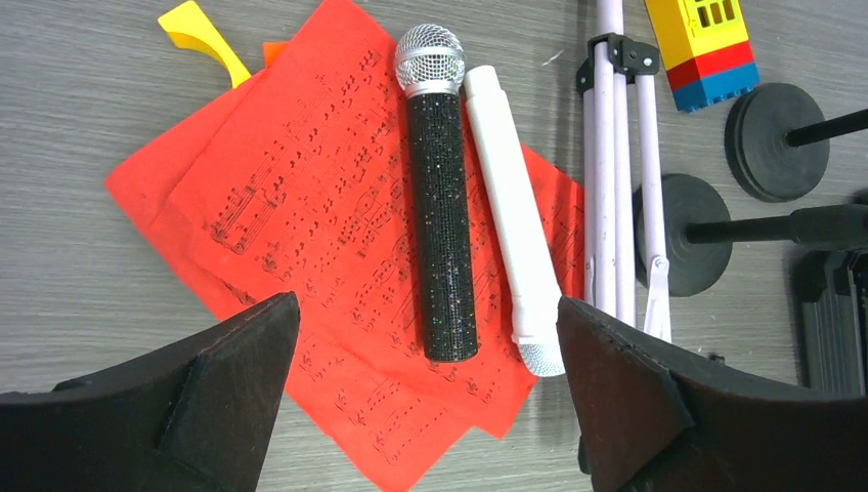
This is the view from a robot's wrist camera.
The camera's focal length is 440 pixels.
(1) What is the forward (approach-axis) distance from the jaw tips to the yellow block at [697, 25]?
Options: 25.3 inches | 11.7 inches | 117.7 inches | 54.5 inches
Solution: 11.7 inches
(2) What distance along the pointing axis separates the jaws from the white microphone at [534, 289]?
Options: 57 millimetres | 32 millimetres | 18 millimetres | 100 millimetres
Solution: 100 millimetres
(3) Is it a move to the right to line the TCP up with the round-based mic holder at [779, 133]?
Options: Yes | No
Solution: Yes
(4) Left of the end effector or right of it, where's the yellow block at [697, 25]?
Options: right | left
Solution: right
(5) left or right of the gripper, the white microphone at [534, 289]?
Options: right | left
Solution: right
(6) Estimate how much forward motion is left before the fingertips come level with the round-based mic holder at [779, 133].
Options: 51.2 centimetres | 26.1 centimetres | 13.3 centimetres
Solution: 26.1 centimetres
